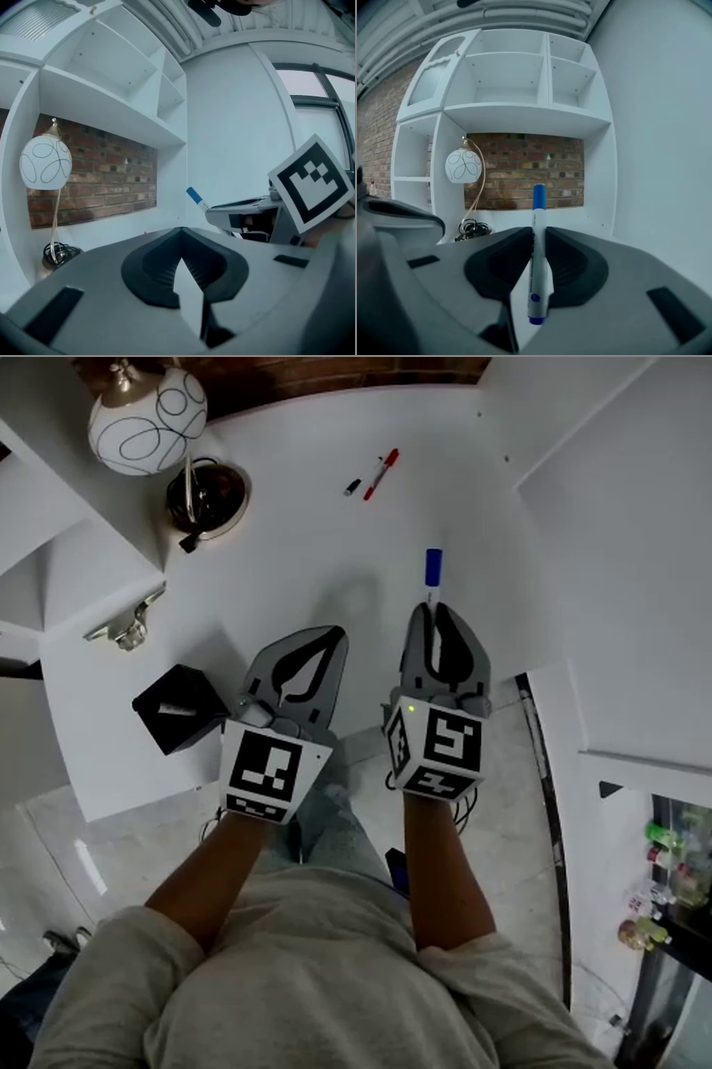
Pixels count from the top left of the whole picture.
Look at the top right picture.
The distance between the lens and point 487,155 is 60.9 cm.
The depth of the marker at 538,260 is 9.6 cm.
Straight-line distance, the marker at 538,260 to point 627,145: 46.7 cm.
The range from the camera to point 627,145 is 31.6 cm.
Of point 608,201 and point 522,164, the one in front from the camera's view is point 608,201.
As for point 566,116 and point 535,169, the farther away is point 535,169.
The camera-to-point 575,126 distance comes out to 46.2 cm.
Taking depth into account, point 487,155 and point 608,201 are 68.8 cm apart.
